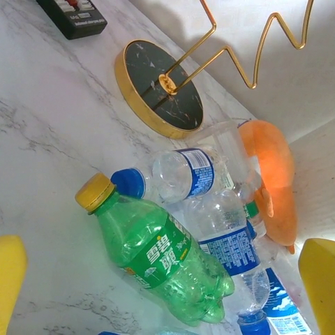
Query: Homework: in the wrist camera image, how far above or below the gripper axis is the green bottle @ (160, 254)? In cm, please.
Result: down by 8.8 cm
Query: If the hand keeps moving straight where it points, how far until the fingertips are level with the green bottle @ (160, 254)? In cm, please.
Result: approximately 7.9 cm
